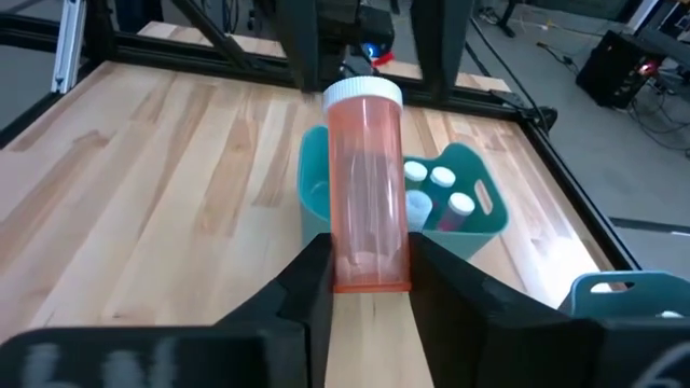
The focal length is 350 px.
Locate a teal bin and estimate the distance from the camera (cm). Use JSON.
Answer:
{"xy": [487, 221], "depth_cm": 35.0}

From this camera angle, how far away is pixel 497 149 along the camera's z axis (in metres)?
0.554

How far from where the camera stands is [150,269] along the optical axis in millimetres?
313

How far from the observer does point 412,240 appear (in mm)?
104

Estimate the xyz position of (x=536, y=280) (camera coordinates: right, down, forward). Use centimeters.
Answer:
(20.7, 9.6, 37.3)

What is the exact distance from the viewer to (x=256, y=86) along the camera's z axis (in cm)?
57.8

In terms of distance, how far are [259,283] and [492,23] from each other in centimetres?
440.9

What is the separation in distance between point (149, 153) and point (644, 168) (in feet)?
8.951

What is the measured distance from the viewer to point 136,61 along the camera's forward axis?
22.30 inches

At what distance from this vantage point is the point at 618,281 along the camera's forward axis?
30.1 centimetres

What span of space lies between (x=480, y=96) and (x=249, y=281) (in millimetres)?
543

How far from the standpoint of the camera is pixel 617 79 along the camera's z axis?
2649 millimetres

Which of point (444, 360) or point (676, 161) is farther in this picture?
point (676, 161)

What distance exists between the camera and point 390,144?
10.6 cm

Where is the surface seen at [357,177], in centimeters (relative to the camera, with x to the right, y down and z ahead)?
(0.4, -0.4, 10.2)

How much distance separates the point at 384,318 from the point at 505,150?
0.372m

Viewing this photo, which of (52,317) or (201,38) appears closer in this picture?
(52,317)

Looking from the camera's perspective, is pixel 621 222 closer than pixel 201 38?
No
